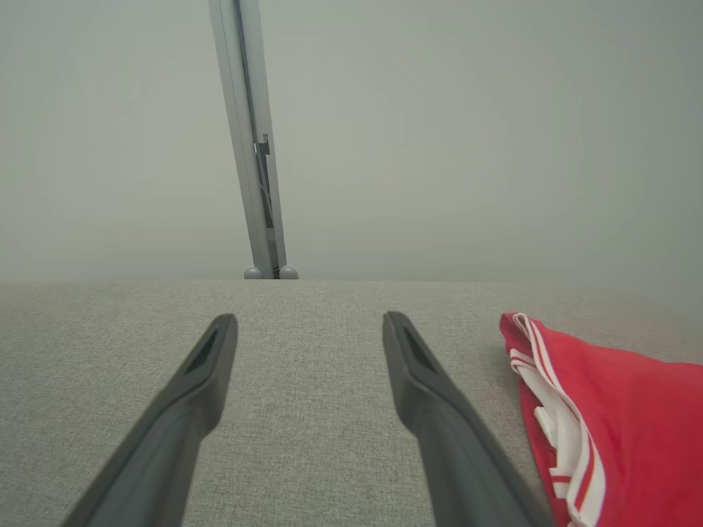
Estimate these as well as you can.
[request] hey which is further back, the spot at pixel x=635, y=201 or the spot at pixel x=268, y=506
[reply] The spot at pixel x=635, y=201.
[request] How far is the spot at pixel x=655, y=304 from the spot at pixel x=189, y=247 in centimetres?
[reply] About 75.8cm.
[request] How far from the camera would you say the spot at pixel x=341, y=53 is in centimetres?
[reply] About 58.6cm.
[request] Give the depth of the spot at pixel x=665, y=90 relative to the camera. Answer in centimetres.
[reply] About 57.6cm.
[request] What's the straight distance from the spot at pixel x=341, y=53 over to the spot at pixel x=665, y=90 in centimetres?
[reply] About 47.3cm.
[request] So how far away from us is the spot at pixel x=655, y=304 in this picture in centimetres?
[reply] About 43.0cm.
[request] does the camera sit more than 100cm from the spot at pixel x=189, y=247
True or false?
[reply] False.
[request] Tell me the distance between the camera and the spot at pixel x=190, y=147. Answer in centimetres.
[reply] About 65.4cm.
